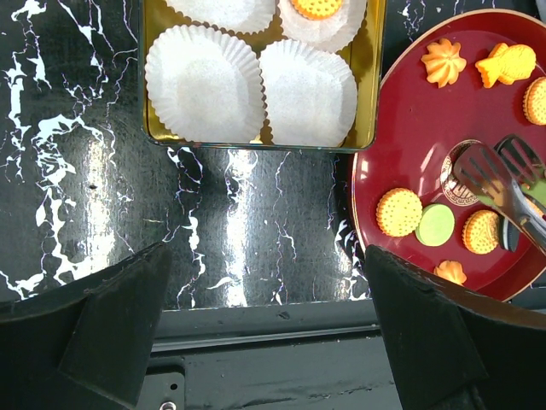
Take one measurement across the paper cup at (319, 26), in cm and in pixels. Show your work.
Real span ≈ 6.6 cm
Edge pixels: (281, 26), (360, 26)
Span in pixels = 360 - 281 = 79 px
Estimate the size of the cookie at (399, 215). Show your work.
Real span ≈ 4.8 cm
Edge pixels: (399, 188), (399, 237)
Span in pixels = 237 - 188 = 49 px
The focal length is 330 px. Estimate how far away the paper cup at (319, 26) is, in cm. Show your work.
Depth = focal length × real span / span in pixels = 330 × 6.6 / 79 = 27.6 cm
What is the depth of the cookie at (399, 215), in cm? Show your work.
Depth = focal length × real span / span in pixels = 330 × 4.8 / 49 = 32.3 cm
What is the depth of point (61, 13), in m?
0.231
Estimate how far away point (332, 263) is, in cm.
32.9
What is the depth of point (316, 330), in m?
0.357
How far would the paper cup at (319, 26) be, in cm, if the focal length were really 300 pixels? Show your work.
Depth = focal length × real span / span in pixels = 300 × 6.6 / 79 = 25.1 cm
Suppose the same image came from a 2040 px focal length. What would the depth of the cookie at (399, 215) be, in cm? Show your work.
Depth = focal length × real span / span in pixels = 2040 × 4.8 / 49 = 199.8 cm
